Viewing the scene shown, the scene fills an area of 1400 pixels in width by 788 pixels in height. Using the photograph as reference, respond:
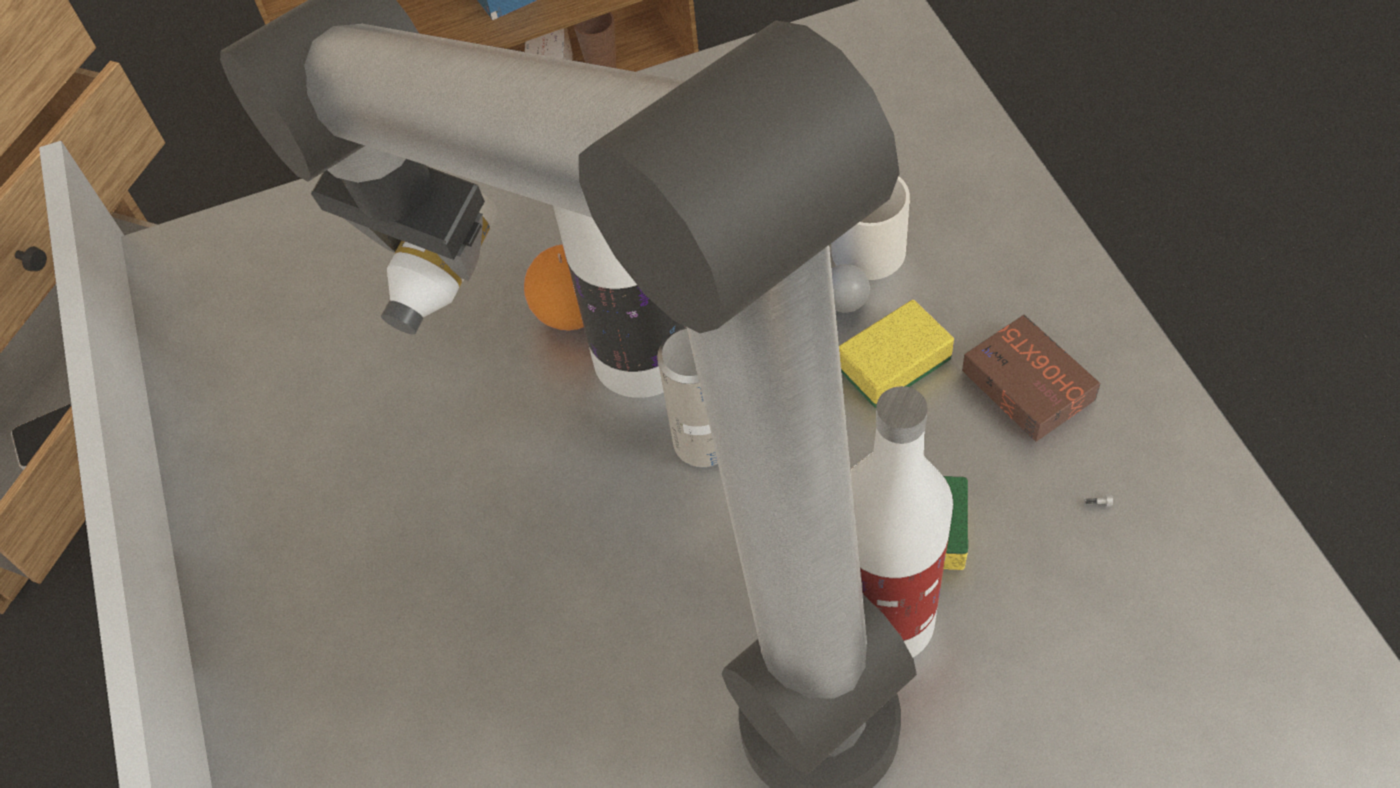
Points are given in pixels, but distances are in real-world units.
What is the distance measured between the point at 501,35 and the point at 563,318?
1.041 metres

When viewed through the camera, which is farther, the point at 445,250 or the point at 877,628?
the point at 445,250

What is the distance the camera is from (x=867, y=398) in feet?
3.813

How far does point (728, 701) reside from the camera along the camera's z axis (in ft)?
3.370

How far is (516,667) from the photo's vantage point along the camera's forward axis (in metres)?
1.056

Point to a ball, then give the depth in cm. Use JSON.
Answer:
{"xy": [849, 287], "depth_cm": 118.6}

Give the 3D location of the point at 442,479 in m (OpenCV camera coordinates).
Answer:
(-0.219, 0.073, 1.156)

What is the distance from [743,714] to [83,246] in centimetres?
71.1

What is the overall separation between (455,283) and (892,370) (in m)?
0.368

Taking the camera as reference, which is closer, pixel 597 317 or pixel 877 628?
pixel 877 628

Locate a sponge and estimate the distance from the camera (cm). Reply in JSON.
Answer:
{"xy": [895, 351], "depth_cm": 115.3}

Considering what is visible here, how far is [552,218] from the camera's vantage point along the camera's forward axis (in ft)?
4.296

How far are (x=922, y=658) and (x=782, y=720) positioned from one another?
203mm

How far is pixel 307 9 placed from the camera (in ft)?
2.640

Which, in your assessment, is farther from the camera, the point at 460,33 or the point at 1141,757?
the point at 460,33

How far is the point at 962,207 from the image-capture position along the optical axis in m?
1.276

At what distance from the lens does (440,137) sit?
678 mm

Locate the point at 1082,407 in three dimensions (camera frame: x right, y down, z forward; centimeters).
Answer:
(32.1, 1.1, 113.9)

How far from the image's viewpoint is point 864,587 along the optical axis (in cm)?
93.5
